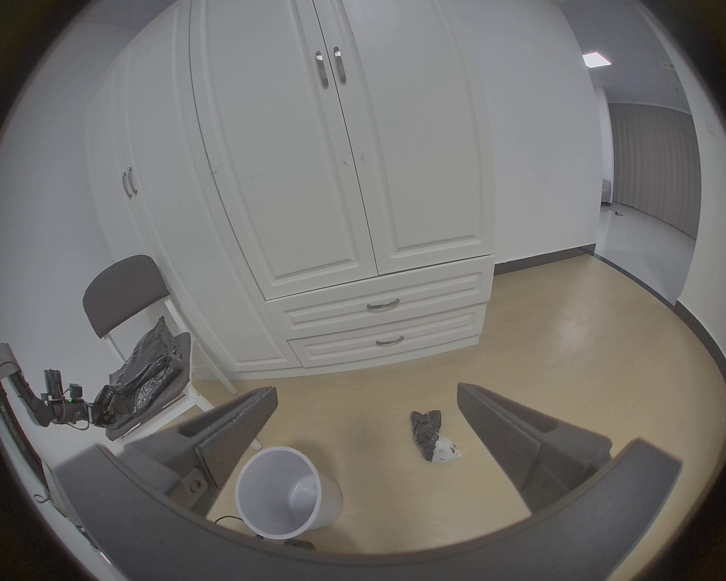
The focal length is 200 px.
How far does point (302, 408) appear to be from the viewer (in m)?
0.73

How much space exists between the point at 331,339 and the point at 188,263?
613 mm

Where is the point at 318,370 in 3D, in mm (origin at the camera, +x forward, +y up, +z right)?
(850, -364, -203)

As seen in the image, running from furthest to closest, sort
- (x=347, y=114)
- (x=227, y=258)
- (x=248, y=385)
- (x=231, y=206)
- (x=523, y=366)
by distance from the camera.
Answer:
(x=248, y=385)
(x=523, y=366)
(x=227, y=258)
(x=231, y=206)
(x=347, y=114)

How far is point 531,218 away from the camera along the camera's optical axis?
3.403ft

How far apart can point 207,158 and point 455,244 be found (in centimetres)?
79.2

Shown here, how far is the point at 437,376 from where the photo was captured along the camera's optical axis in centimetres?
73.8

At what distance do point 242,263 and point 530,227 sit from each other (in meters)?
1.67

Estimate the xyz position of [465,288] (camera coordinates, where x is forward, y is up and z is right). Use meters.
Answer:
(0.630, 0.010, 0.353)

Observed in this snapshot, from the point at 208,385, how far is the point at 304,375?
65.5 cm

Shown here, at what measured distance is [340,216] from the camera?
52.0cm

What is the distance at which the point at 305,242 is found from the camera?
1.810 feet

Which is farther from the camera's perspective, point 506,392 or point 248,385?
point 248,385

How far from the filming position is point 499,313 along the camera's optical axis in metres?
0.94

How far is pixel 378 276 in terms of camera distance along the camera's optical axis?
2.015 ft

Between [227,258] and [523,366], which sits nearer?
[227,258]

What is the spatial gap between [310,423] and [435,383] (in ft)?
1.70

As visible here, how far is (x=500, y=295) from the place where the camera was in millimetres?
1053

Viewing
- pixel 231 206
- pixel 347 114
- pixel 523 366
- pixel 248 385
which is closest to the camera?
pixel 347 114

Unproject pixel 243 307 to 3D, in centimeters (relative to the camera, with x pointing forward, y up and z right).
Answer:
(65.8, -6.1, -44.4)

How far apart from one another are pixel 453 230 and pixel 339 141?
403 millimetres

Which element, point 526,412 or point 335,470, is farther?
point 335,470

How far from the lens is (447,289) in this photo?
2.060 ft
